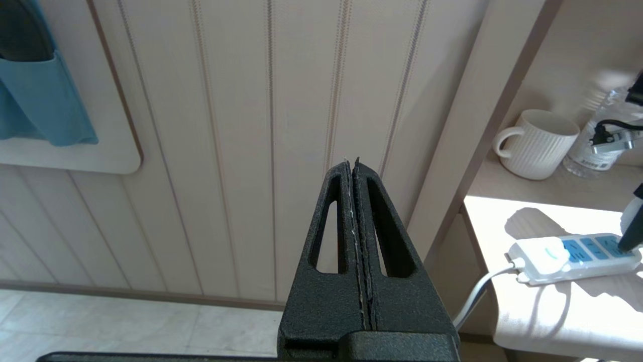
Question: Would the centre of the photo get closer to the white mug if the white mug were nudged slightly rightward?
Answer: No

Question: With image rows numbered from the top starting at zero, is the row number of the white mug larger than that of the power strip?
Answer: No

